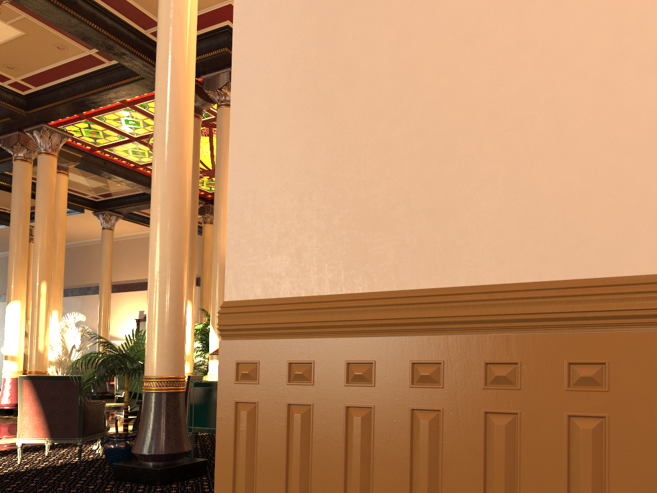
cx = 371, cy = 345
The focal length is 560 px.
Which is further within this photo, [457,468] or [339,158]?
[339,158]

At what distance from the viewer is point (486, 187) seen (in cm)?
229

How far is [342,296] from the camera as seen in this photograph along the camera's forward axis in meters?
2.56

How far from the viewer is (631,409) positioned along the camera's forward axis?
2001 mm

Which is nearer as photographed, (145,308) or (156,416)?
(156,416)

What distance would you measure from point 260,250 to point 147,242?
20987 millimetres

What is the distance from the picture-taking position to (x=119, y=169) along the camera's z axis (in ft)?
47.0

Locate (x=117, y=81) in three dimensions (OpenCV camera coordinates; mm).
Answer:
(-4504, -4611, 9721)

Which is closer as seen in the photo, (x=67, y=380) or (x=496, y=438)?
(x=496, y=438)

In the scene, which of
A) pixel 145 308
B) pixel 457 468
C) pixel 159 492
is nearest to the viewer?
pixel 457 468

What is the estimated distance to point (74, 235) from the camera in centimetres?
2260

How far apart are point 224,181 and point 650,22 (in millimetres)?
8107

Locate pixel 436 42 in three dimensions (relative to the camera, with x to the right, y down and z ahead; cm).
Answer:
(26, -132, 242)

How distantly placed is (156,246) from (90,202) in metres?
14.6

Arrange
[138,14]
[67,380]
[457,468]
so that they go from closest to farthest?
[457,468] < [67,380] < [138,14]

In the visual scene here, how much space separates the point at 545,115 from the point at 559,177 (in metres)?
0.26

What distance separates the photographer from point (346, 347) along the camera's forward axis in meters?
2.53

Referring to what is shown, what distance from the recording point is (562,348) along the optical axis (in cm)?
211

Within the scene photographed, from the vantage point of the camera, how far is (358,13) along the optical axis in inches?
103

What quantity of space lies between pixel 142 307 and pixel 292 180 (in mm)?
20845

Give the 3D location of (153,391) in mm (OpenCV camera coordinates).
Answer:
(-1933, 400, 4928)

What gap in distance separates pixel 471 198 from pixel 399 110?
0.55m

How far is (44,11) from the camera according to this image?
25.2 feet
